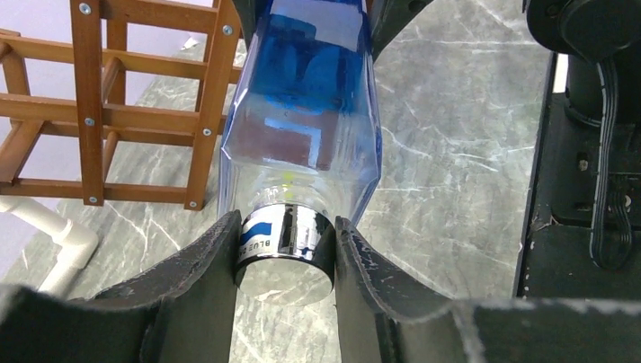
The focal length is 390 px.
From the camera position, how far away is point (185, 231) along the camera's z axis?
436mm

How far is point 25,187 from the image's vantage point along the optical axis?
38.5 centimetres

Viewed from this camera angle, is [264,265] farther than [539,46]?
No

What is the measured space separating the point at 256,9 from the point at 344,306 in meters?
0.15

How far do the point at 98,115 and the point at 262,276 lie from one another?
0.979 ft

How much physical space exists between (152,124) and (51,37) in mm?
448

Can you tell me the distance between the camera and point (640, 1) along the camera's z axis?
7.09 inches

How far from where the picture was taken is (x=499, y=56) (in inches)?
14.49

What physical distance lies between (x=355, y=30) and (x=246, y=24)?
0.189ft

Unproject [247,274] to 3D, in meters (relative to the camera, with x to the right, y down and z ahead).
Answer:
(-0.023, 0.030, 0.123)

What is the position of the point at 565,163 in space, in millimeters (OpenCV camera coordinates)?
(167, -12, 269)

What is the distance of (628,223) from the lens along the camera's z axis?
228 mm

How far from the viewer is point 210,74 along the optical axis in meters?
0.34

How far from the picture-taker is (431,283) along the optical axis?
27.3 cm

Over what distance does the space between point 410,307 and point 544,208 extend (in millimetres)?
238

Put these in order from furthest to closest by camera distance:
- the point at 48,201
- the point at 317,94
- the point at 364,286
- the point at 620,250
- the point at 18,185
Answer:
1. the point at 48,201
2. the point at 18,185
3. the point at 620,250
4. the point at 317,94
5. the point at 364,286

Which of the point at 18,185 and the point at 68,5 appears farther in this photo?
the point at 68,5

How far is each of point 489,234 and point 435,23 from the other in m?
0.27

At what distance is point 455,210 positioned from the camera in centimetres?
29.7

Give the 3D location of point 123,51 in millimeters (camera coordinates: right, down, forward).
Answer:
(-218, -144, 418)

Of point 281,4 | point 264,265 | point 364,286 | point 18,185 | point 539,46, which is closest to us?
point 364,286

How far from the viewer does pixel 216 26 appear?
1.002 feet

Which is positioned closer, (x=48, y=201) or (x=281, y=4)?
(x=281, y=4)
